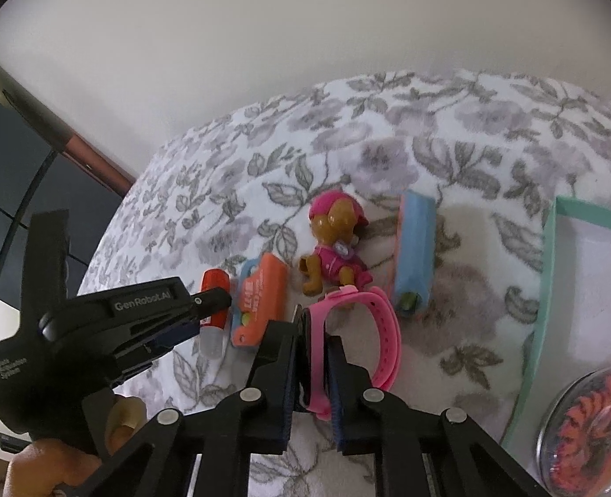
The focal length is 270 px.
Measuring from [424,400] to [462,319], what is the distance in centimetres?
5.0

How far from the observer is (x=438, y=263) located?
154mm

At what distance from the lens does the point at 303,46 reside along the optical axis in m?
0.33

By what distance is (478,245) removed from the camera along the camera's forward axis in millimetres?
145

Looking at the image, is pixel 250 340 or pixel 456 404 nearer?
pixel 456 404

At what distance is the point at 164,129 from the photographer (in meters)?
0.69

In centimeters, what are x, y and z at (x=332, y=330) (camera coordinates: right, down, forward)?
(1.8, 5.2, 16.8)

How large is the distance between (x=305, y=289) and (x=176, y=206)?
0.31 meters

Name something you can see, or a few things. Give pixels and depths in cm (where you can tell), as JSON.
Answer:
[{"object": "blue case", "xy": [413, 251], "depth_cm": 12.9}, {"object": "teal tray", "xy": [545, 291]}, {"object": "pink watch", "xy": [364, 335], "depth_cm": 15.5}, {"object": "toy dog", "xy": [336, 243], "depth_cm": 16.7}]

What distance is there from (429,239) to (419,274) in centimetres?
2.3

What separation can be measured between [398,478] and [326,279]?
0.13 metres

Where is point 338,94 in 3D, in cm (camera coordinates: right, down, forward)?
(4.2, -20.2, 31.2)

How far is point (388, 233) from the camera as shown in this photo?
0.598ft

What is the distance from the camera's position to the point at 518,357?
0.10 metres

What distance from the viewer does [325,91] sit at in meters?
0.33

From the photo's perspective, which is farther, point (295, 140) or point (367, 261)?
point (295, 140)

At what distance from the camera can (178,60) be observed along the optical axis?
0.42 metres
